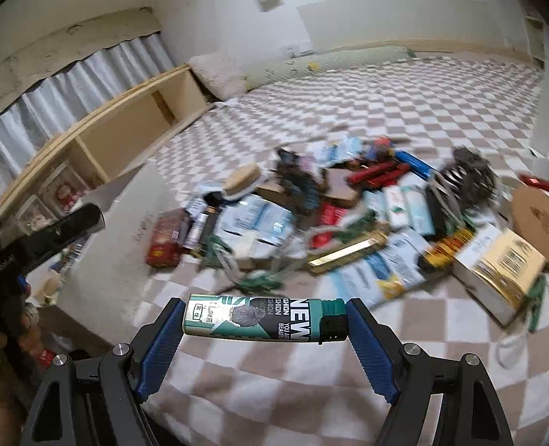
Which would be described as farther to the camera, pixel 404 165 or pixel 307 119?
pixel 307 119

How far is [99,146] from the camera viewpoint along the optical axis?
0.822 metres

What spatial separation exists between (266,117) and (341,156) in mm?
464

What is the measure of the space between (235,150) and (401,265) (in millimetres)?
508

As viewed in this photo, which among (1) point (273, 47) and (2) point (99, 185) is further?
(1) point (273, 47)

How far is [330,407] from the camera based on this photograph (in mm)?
120

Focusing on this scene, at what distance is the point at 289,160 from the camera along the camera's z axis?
251 mm

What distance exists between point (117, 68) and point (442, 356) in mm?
1563

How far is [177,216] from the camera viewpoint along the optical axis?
0.331m

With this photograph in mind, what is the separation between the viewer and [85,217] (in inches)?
5.40

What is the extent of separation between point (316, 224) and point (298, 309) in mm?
154

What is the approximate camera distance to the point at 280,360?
16.2 cm

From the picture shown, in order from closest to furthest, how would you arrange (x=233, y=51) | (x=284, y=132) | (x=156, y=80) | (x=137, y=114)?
(x=284, y=132) → (x=156, y=80) → (x=137, y=114) → (x=233, y=51)

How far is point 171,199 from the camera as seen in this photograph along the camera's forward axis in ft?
1.386

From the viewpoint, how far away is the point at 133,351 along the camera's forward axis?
6.3 cm

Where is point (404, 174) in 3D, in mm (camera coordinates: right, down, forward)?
(176, -68, 281)

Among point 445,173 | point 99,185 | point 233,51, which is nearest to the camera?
point 445,173

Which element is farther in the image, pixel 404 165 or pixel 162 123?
pixel 162 123

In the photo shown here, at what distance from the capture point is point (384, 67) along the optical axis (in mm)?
783

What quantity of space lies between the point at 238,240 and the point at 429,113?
471mm

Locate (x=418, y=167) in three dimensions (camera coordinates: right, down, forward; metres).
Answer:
(0.193, -0.077, 0.269)

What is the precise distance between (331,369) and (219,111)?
1.098 m

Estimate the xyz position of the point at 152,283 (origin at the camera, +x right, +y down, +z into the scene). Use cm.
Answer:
(-17.6, 8.5, 30.0)
